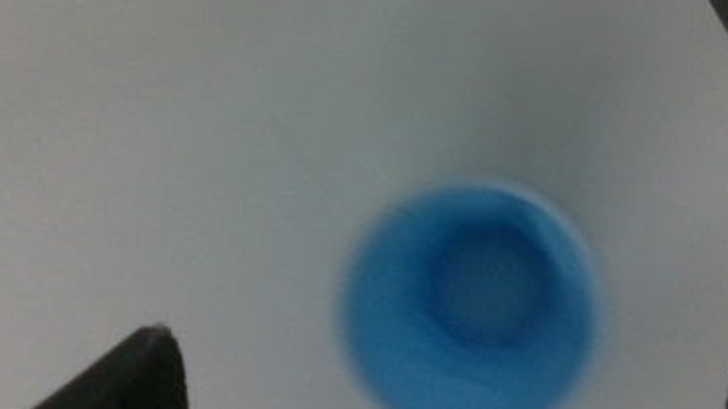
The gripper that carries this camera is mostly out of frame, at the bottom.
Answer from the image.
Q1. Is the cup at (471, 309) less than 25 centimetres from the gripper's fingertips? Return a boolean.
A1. true

